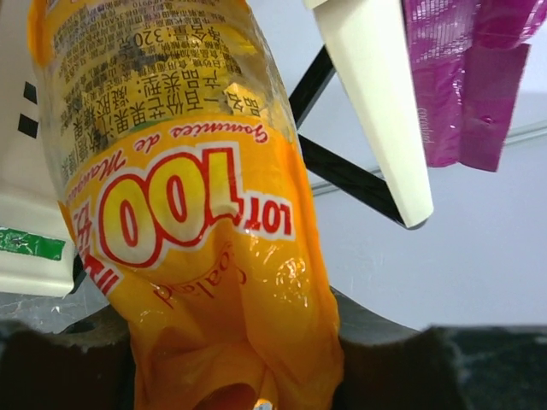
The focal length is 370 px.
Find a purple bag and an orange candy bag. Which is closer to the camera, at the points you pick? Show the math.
Purple bag: pixel (452, 94), depth ≈ 19.4 cm
Orange candy bag: pixel (178, 168), depth ≈ 7.6 cm
Depths: 7.6 < 19.4
Closer to the camera: orange candy bag
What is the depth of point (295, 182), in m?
0.08
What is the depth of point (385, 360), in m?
0.04
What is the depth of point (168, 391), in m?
0.07
